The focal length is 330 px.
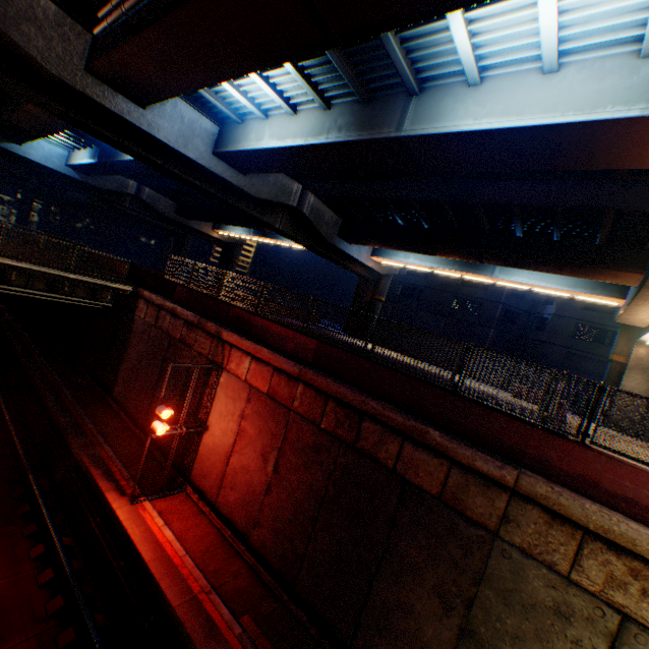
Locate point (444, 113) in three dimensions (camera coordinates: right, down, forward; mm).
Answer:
(3376, -5987, 9241)

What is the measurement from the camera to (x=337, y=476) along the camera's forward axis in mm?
9000

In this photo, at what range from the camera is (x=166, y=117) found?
46.8ft

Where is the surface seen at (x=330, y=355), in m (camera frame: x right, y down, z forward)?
(0.15, 0.95, 9.93)

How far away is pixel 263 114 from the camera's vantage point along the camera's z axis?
45.5 feet

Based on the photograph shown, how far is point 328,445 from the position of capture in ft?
30.6

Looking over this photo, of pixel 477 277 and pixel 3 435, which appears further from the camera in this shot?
pixel 477 277

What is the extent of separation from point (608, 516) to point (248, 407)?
9542mm

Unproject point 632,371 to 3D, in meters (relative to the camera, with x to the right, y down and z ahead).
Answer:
(20.29, 3.13, 21.53)

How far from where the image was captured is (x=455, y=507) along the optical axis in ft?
23.5

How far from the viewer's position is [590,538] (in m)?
5.82

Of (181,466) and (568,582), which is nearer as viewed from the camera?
(568,582)

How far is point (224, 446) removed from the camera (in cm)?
1188

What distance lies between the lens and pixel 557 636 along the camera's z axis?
19.4 ft

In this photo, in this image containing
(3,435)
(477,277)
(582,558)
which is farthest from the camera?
(477,277)

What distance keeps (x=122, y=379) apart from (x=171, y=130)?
12548mm

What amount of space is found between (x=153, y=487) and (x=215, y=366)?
4983 mm

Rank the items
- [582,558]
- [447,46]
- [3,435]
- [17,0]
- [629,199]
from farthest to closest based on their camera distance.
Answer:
1. [3,435]
2. [629,199]
3. [17,0]
4. [447,46]
5. [582,558]

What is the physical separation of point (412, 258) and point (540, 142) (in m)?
18.8

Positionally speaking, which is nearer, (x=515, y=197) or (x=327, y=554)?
(x=327, y=554)

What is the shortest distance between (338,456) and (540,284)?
19.7 m

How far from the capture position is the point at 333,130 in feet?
38.2

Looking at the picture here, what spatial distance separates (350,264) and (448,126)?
20902mm
